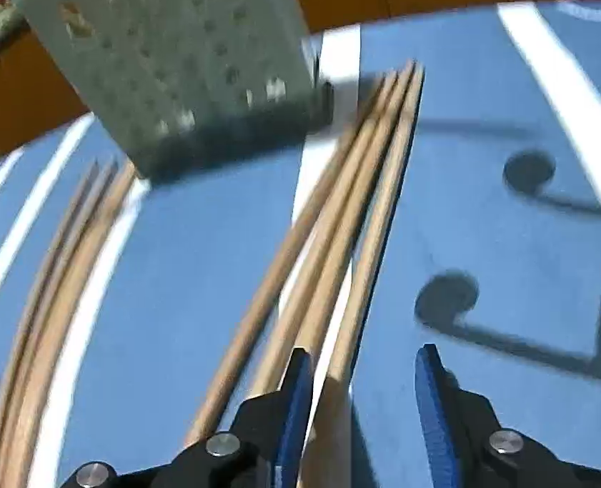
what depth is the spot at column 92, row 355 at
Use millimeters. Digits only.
188
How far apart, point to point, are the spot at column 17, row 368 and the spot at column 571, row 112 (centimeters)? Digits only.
31.8
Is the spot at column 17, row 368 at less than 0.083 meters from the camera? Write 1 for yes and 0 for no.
0
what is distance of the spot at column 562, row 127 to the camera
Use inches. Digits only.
6.9
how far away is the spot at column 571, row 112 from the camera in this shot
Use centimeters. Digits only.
18.0
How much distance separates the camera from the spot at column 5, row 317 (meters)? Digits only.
0.239
